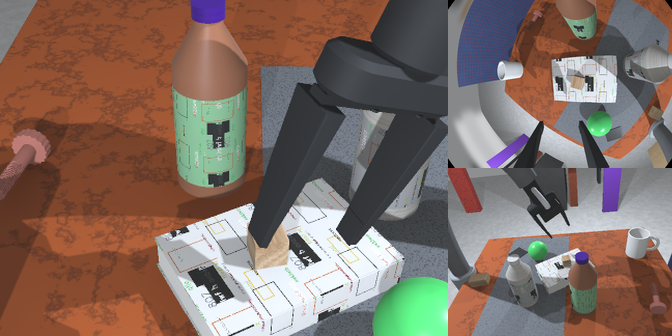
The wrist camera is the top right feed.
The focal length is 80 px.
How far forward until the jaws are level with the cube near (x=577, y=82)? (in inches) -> 2.2 in
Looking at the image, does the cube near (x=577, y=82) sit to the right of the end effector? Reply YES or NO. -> YES
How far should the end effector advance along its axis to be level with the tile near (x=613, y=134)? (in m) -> 0.048 m
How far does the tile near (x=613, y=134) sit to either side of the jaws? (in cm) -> 18.8 cm to the right
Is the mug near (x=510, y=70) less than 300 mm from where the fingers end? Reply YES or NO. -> YES
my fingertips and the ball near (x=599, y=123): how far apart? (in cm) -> 9.8 cm
